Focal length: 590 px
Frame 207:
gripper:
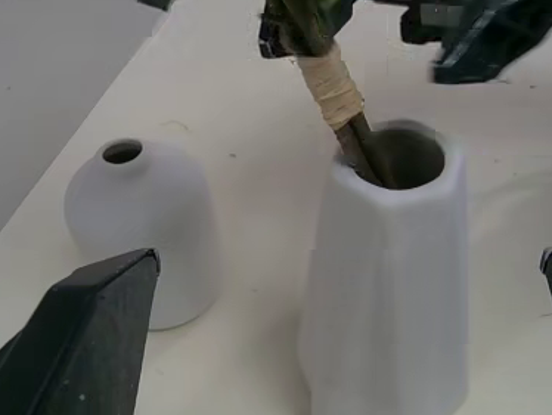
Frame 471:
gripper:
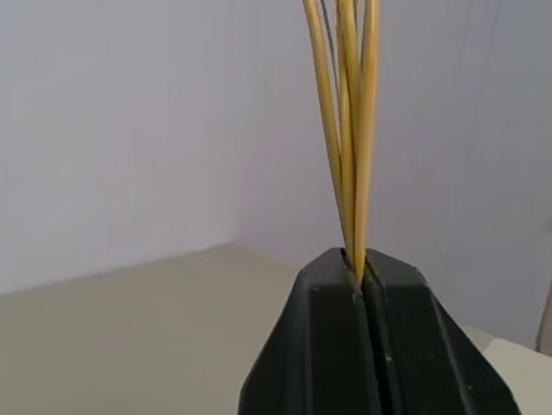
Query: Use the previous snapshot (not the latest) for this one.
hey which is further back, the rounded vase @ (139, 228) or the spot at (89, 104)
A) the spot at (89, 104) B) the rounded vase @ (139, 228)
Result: A)
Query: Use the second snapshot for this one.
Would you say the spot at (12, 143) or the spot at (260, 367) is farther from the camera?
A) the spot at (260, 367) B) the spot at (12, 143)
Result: B)
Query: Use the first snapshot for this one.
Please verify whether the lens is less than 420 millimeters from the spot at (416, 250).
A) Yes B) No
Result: A)
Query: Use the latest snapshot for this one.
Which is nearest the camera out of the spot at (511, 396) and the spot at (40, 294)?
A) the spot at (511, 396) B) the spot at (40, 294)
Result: A)
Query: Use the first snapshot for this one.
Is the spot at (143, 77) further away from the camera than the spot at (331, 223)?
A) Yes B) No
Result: A)
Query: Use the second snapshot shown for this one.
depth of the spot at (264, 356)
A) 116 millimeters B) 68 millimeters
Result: B)
